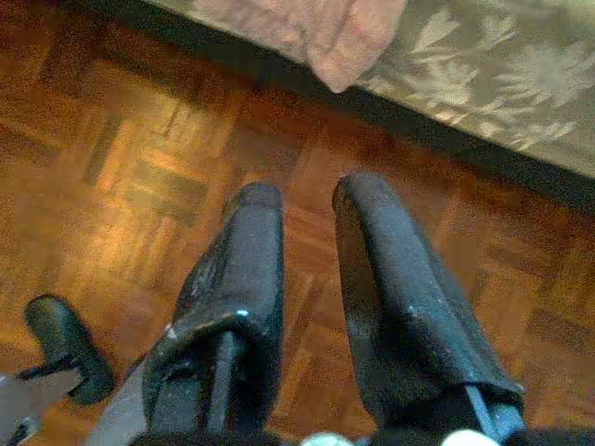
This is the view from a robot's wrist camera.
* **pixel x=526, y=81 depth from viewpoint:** 36 centimeters.
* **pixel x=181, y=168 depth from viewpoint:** 65 centimeters.
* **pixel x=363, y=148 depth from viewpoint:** 67 centimeters.
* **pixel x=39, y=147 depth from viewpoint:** 62 centimeters.
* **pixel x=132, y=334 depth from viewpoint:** 64 centimeters.
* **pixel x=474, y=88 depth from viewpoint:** 39 centimeters.
